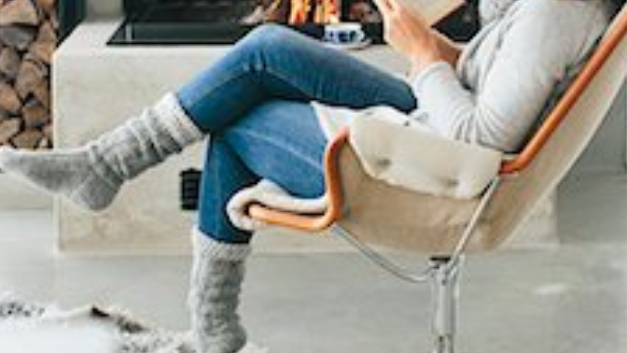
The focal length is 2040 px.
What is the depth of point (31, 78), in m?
5.391
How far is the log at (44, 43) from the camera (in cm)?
539.5
